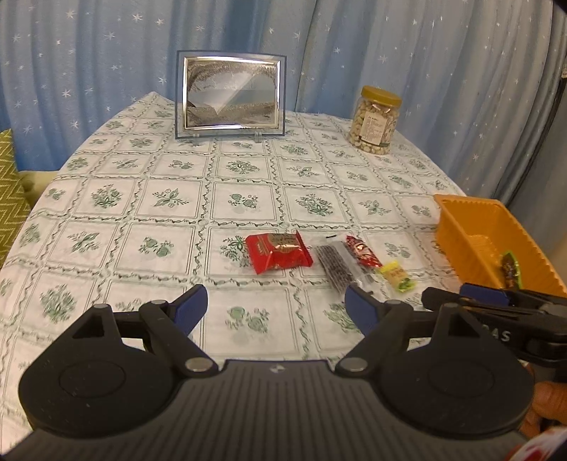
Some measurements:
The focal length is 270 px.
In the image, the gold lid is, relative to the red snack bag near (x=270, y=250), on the right.
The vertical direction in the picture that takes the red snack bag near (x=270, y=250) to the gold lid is up.
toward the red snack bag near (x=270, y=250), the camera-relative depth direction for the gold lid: closer
